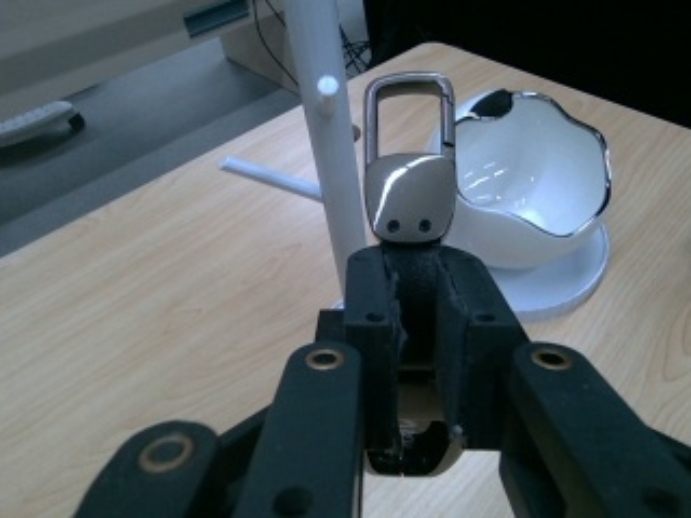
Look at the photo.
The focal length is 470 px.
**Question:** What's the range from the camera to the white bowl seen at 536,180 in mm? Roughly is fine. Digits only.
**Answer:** 376

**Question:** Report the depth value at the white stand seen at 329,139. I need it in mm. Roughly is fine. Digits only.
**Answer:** 204

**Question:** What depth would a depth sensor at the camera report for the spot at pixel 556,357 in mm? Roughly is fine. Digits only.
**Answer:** 72

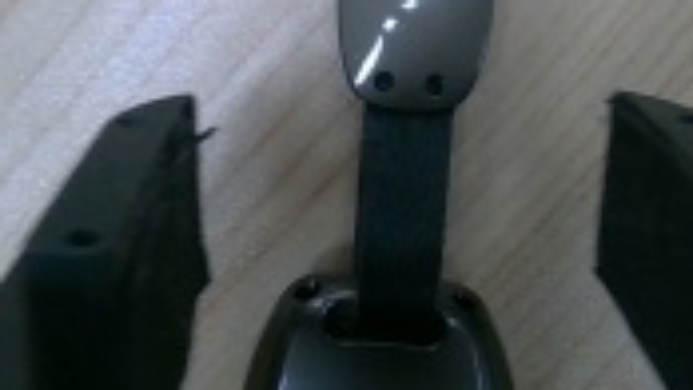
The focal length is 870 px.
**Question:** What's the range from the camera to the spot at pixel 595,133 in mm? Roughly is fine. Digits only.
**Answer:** 125

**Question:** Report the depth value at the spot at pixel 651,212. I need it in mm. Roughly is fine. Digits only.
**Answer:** 89

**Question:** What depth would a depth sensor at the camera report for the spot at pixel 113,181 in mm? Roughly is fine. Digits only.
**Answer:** 80

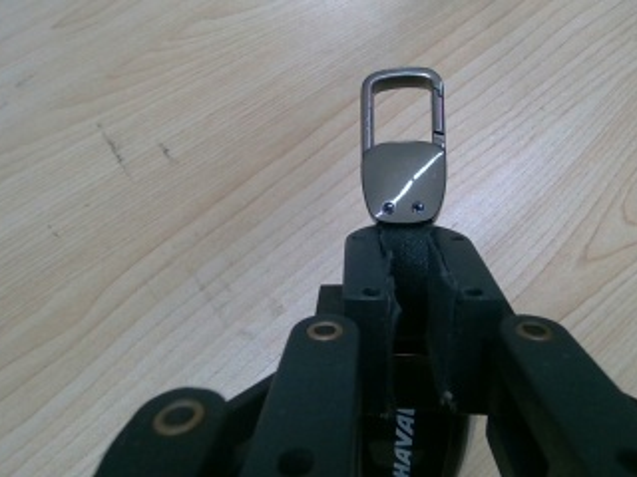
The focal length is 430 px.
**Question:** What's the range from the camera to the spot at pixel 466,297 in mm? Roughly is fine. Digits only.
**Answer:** 76

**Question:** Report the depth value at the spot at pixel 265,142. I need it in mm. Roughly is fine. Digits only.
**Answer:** 218

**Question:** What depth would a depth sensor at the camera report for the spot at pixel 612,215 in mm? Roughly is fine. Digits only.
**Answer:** 181

